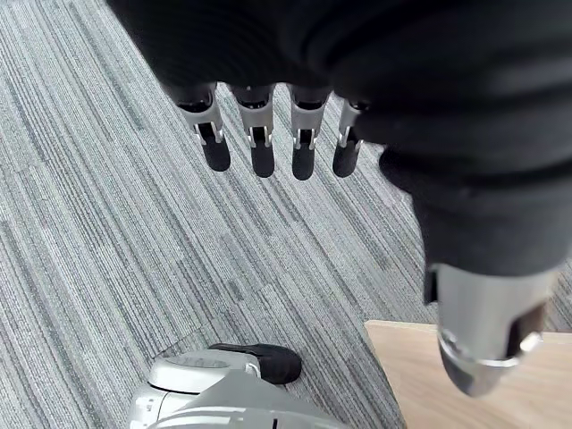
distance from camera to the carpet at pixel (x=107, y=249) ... 540 mm
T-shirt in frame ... N
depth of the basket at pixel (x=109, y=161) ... not found
